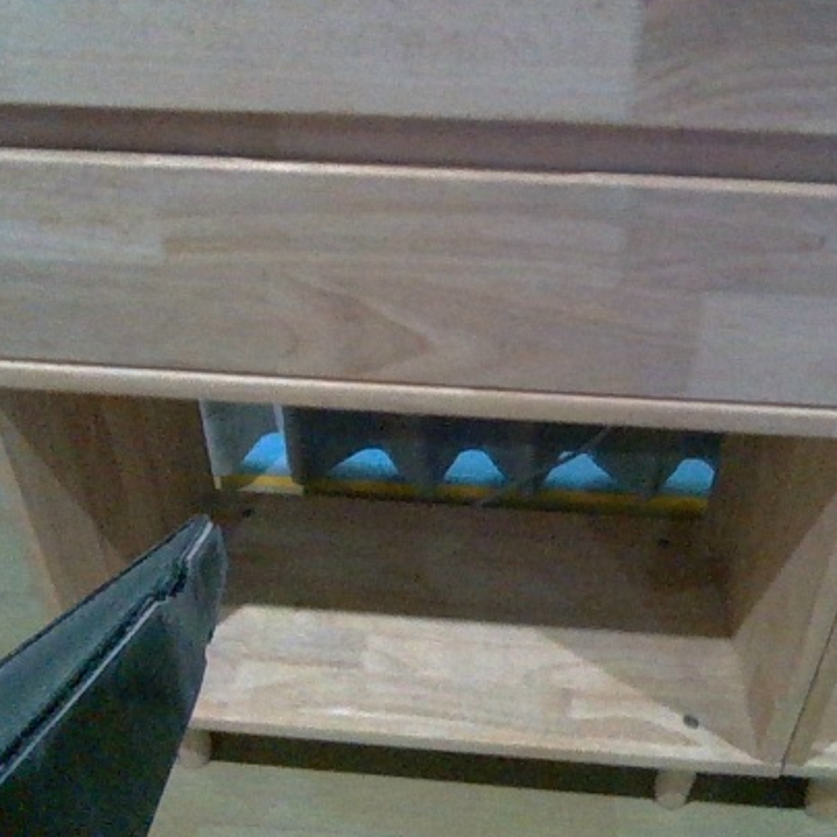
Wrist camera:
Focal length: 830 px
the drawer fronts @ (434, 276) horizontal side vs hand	left
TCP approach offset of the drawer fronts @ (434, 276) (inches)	12.4
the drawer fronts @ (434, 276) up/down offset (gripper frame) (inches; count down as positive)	3.8
